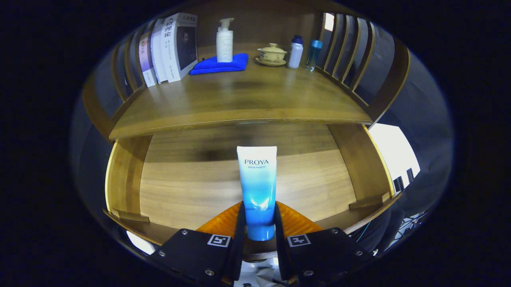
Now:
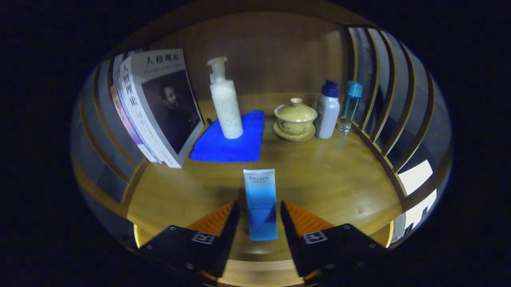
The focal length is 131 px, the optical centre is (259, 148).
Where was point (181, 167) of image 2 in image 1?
[181, 79]
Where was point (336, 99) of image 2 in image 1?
[301, 44]
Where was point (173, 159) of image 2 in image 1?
[177, 72]
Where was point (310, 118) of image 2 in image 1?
[282, 52]
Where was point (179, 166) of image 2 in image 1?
[179, 79]
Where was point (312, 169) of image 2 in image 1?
[283, 77]
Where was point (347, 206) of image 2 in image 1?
[313, 95]
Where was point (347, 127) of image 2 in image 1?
[312, 68]
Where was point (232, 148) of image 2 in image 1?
[225, 65]
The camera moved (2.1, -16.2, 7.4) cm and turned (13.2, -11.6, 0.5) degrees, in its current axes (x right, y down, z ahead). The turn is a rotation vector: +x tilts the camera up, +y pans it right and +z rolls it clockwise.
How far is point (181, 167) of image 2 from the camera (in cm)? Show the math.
Same point in image 1: (181, 79)
Lens distortion: too large to triangulate
Depth ≈ 22.3 cm
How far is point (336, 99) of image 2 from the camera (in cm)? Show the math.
Same point in image 1: (301, 44)
Lens distortion: too large to triangulate
Depth ≈ 18.3 cm
